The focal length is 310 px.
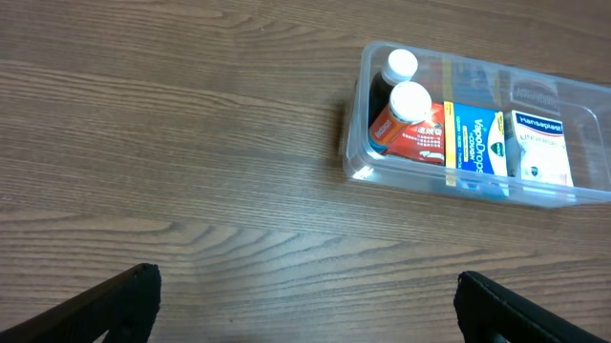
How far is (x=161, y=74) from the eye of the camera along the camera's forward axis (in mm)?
370

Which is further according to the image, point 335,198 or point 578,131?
point 578,131

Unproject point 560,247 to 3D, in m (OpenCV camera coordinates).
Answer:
(0.326, 0.096, 0.393)

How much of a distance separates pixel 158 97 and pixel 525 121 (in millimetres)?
448

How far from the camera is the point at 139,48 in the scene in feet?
1.23

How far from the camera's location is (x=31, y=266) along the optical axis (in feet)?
0.95

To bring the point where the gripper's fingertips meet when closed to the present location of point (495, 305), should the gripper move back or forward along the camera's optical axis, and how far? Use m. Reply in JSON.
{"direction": "back", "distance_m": 0.019}

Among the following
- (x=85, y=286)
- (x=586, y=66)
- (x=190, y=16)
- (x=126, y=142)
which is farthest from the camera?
(x=586, y=66)

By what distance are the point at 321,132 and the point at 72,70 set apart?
0.30 m

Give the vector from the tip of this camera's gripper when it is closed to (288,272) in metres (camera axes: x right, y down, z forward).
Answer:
(-0.018, 0.072, 0.233)

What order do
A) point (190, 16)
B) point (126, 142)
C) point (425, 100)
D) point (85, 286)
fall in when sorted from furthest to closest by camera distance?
point (190, 16) → point (126, 142) → point (85, 286) → point (425, 100)

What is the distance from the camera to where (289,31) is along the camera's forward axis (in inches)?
16.50

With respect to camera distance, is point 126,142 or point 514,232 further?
point 514,232

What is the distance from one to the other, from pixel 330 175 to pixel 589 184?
309 millimetres

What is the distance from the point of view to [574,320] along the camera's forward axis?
0.37m

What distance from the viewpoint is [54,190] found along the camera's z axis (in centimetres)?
31.4

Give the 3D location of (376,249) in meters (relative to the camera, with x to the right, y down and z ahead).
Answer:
(0.079, 0.087, 0.352)

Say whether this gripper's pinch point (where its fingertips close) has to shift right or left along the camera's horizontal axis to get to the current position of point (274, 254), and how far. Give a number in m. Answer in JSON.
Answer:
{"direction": "left", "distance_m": 0.033}

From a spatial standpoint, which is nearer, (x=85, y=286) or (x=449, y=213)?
(x=85, y=286)

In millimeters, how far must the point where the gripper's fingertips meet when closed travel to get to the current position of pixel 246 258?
245

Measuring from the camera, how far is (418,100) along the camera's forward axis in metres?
0.25

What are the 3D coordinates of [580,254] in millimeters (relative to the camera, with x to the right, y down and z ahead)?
(353, 106, 395)

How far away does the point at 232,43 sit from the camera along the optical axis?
1.309ft

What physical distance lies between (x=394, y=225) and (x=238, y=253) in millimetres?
181

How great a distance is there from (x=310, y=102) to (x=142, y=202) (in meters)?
0.23

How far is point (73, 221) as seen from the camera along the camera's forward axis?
308mm

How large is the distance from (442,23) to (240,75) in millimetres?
322
